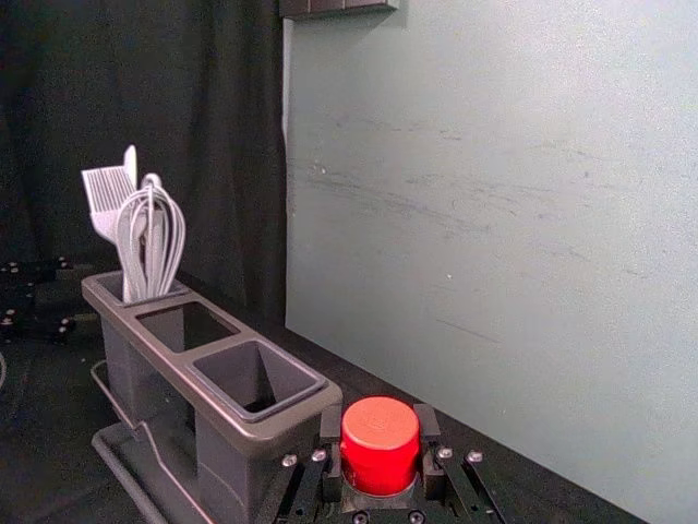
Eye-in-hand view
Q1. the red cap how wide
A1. 25 millimetres

